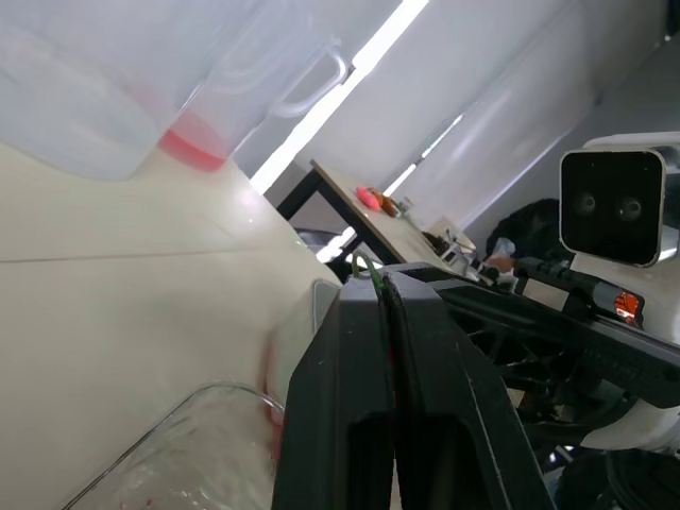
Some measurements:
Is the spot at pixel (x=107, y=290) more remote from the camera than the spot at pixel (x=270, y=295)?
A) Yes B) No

B)

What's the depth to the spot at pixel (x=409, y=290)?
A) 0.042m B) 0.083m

B)

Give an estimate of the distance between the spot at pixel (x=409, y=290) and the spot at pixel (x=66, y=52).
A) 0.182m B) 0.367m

B)

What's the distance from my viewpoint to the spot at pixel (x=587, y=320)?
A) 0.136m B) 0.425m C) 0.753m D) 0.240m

A)

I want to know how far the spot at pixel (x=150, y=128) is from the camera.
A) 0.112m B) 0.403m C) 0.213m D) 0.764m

B)

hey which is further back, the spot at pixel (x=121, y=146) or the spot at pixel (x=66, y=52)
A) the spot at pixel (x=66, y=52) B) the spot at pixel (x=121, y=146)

B)

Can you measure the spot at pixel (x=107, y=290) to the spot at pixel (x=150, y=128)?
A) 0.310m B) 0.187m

B)

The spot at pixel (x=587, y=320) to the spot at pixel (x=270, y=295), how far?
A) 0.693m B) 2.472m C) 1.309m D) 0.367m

D)

